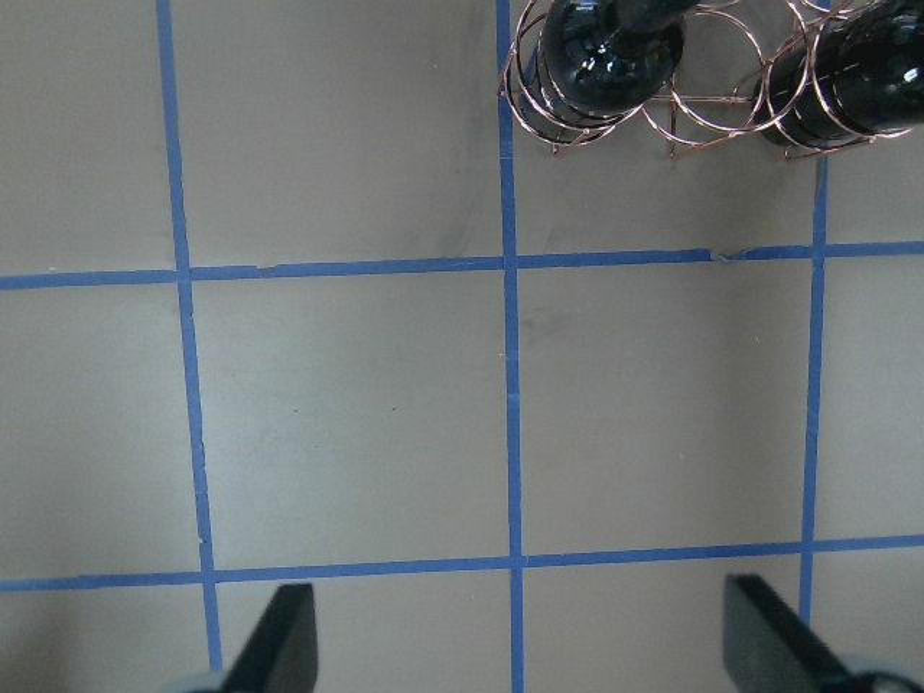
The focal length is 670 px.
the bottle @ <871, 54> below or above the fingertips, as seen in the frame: above
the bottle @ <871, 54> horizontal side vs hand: right
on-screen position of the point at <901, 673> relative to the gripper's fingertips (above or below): below
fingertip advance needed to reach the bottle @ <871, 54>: 0.211 m
